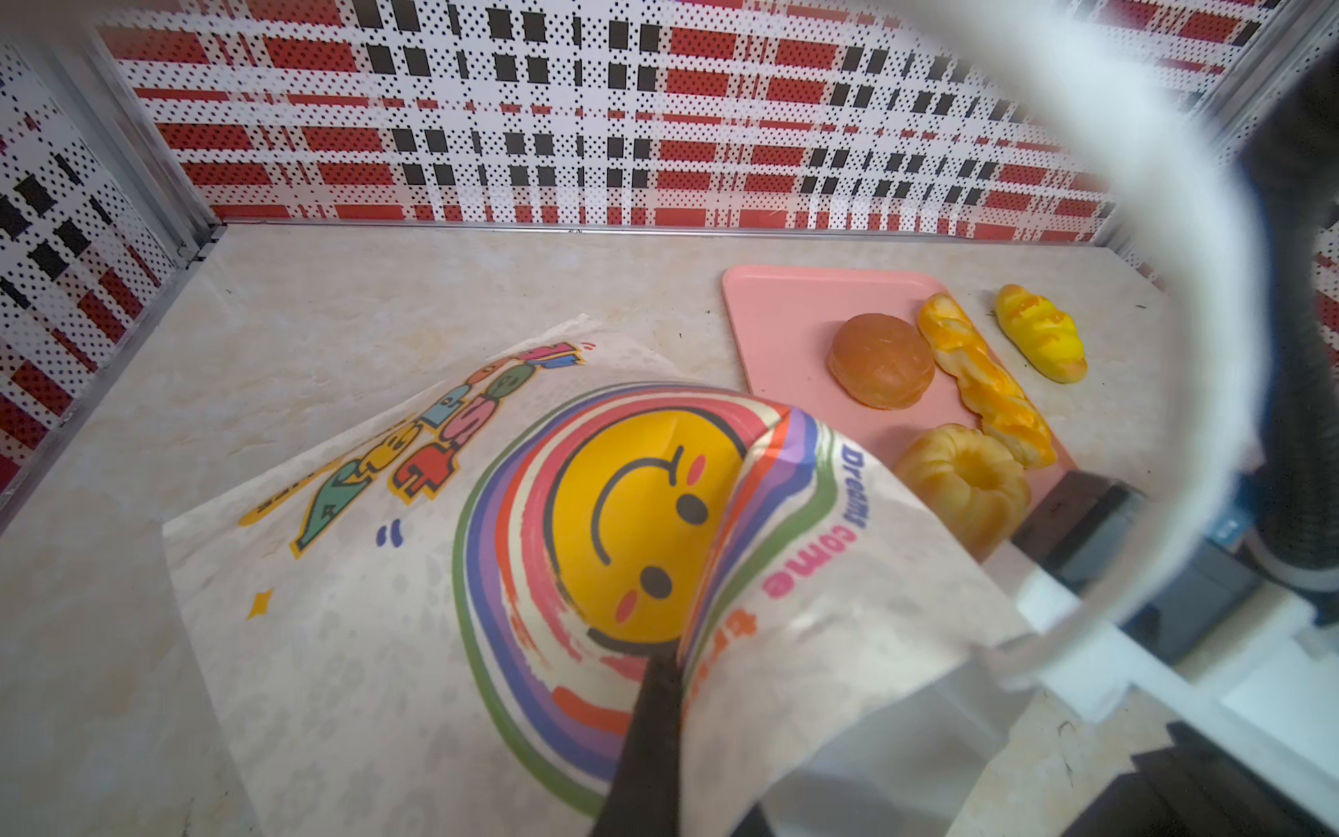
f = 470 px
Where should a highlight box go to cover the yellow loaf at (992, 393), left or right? right
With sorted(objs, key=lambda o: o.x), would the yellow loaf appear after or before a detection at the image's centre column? after
